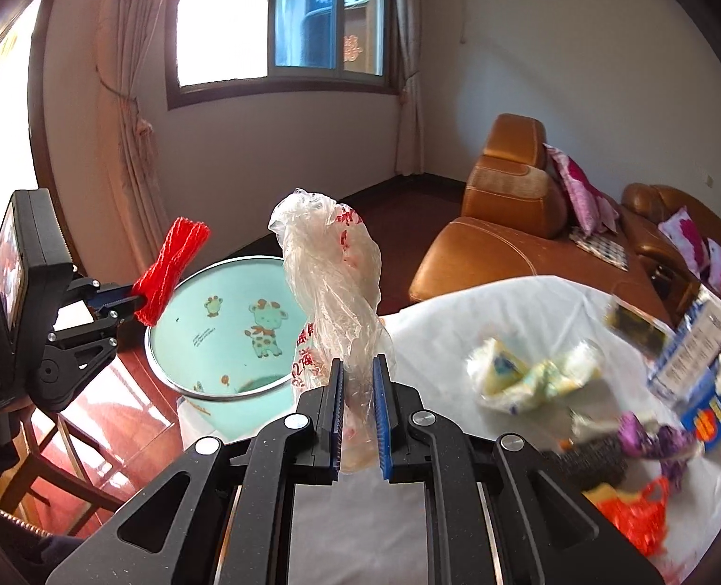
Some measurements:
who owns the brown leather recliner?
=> Can't tell who owns it from a photo.
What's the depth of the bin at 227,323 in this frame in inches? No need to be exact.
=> 16
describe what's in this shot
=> A black gripper holds a crumpled clear plastic bag with red print over a white-covered table, with a mint green bin, assorted wrappers and brown leather seats around it.
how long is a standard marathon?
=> about 42.2 km
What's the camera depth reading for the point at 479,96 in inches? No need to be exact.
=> 75
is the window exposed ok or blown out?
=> It's partly blown out, with the left pane nearly pure white.
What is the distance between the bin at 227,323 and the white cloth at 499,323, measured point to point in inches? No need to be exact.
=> 14
